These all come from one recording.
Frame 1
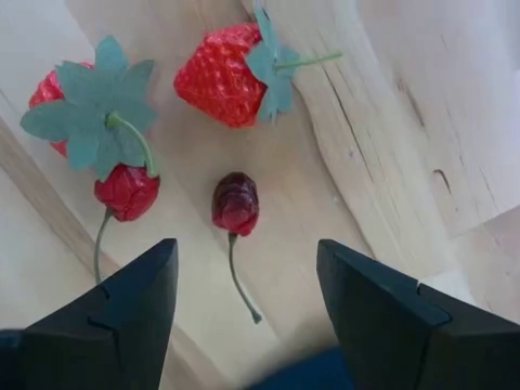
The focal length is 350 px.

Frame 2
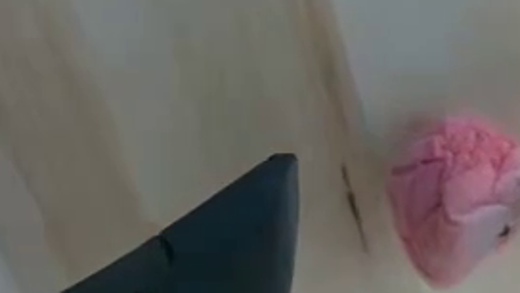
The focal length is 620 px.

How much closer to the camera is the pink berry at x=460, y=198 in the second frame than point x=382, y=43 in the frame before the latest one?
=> 2.8 cm
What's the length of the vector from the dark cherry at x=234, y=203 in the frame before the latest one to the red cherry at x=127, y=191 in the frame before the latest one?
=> approximately 3.9 cm
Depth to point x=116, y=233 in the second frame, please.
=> approximately 12.6 cm
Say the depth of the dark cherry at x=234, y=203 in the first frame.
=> approximately 12.8 cm
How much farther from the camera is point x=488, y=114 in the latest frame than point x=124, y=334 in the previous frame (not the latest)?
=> 5.9 cm
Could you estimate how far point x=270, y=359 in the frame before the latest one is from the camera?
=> approximately 16.9 cm
